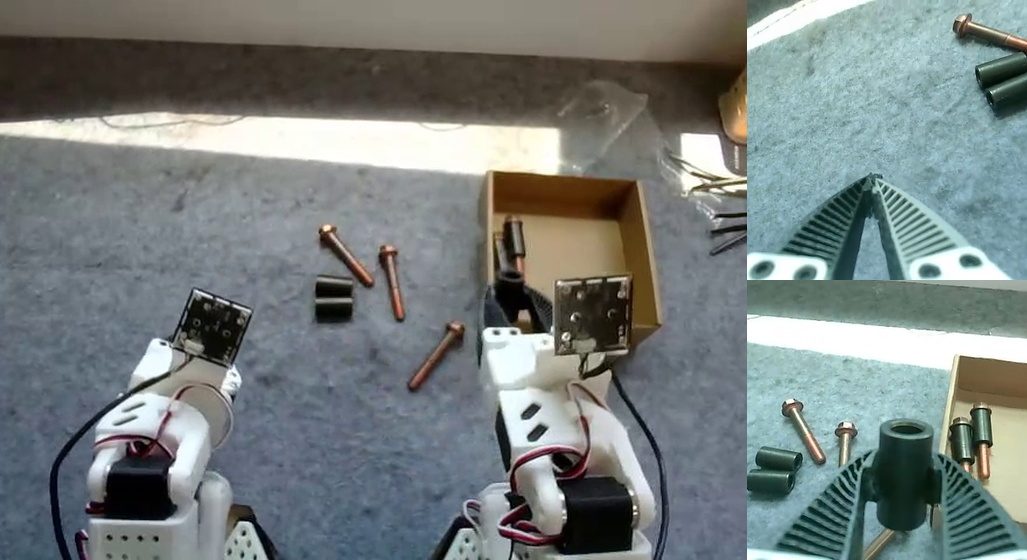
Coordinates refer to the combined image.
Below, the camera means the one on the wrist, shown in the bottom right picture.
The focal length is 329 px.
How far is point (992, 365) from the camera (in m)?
0.32
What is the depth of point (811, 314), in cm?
43.6
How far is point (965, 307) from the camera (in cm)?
45.1
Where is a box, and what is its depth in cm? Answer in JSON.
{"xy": [1023, 380], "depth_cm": 32.7}
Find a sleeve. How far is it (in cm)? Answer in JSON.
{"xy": [903, 474], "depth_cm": 11.4}
